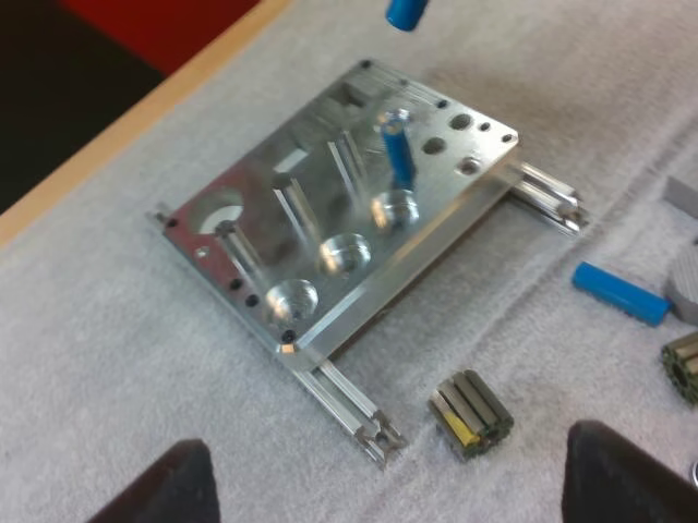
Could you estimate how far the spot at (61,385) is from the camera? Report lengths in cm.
About 53.4 centimetres
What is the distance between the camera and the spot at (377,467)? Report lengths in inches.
About 17.0 inches
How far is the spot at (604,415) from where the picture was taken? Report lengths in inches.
About 16.3 inches
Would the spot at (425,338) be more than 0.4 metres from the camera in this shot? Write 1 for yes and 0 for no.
1
